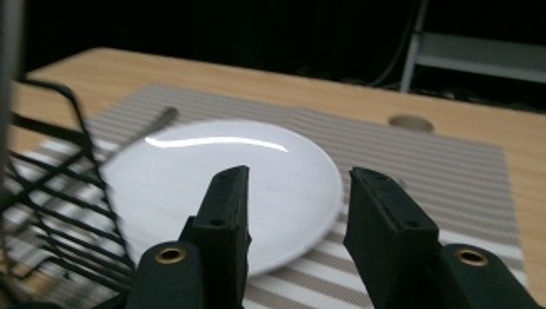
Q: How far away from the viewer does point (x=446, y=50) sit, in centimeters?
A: Around 160.8 cm.
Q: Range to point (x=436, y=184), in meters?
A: It's about 0.321 m away.
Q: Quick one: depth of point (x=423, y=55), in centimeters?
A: The camera is 165.6 cm from point (x=423, y=55).
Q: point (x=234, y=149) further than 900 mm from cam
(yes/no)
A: No.
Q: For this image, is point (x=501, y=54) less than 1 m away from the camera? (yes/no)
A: No.
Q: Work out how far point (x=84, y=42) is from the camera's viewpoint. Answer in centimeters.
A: It's about 137.6 cm away.
